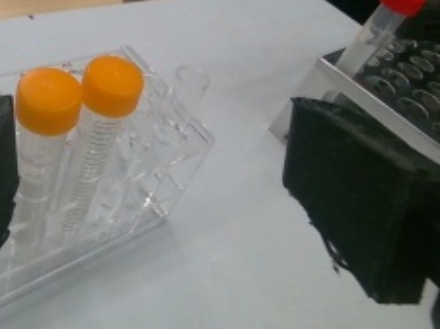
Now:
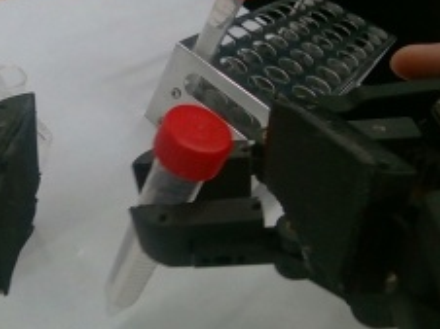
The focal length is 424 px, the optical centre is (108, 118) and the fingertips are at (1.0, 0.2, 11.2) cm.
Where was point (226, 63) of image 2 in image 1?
[372, 82]
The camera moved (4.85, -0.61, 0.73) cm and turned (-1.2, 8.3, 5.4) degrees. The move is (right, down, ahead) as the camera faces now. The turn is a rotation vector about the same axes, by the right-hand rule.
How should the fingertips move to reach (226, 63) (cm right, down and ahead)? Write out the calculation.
Same point in image 1: (372, 82)
Lens distortion: small
With the camera's turn undone = (372, 82) rotated by (1.2, -8.3, -5.4) degrees = (289, 56)
Parallax in x = 289 − 226 = 63 px
Pixels from centre = 289 − 108 = 181 px
Depth = (focal length × move right − pixels from centre × move ahead) / parallax = (424 × 4.85 − 181 × 0.73) / 63 = (2056.4 − 132.13) / 63 = 1924.27 / 63 = 30.5 cm
Right of the camera = (x − centre x) × depth / focal length = (226 − 108) × 30.5 / 424 = 8.5 cm
Down from the camera = (y − centre y) × depth / focal length = (63 − 118) × 30.5 / 424 = -4.0 cm
From the fingertips = (right, down, depth) − fingertips = (8.5, -4.0, 30.5) − (1.0, 0.2, 11.2) = (7.5, -4.2, 19.3) cm
Between the fingers? no
